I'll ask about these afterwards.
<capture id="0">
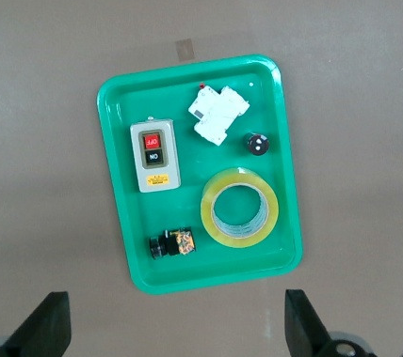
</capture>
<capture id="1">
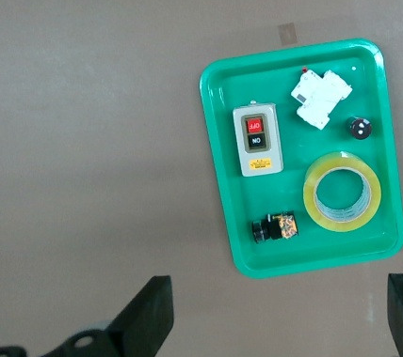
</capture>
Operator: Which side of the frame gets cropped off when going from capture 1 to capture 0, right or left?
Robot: Left.
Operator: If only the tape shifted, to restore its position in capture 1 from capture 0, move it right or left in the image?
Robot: Right.
